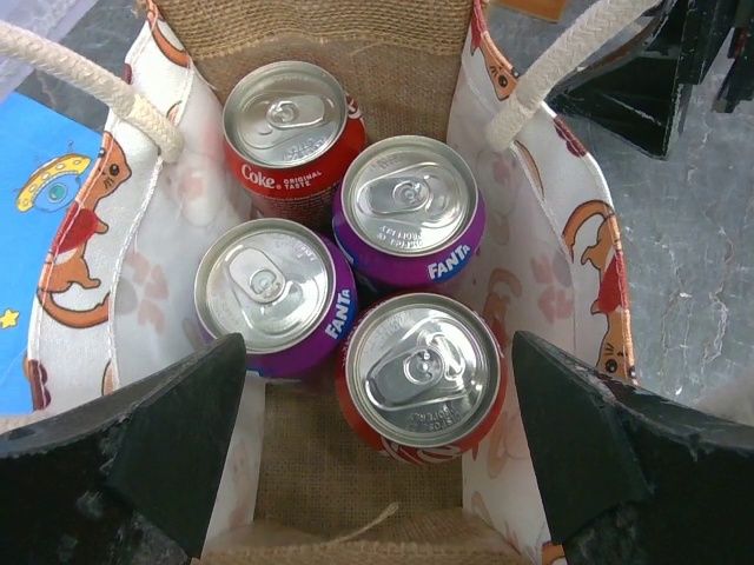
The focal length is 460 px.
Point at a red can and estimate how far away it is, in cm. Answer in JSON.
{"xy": [291, 123], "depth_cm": 19.4}
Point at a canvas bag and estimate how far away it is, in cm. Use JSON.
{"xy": [394, 53], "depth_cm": 19.1}
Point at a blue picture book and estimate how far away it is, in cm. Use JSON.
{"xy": [48, 152], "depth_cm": 32.2}
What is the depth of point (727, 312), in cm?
27.4
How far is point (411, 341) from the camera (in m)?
0.164
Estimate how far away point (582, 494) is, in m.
0.096
